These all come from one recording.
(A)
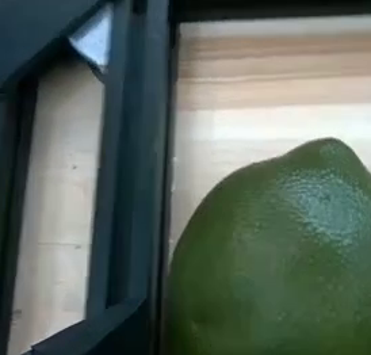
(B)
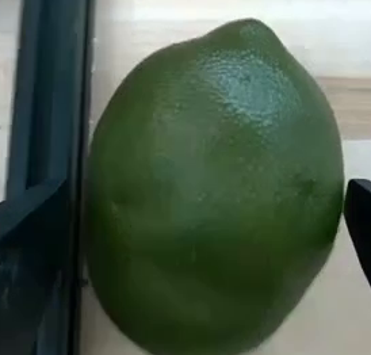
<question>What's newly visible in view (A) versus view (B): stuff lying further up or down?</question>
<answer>Up</answer>
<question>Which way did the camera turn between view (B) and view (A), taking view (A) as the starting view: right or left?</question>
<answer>Right</answer>
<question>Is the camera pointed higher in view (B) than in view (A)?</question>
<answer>No</answer>
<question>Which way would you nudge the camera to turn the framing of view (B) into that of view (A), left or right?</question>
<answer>Left</answer>
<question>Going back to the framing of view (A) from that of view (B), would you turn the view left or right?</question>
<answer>Left</answer>
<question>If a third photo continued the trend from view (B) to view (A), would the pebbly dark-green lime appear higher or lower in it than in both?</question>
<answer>Lower</answer>
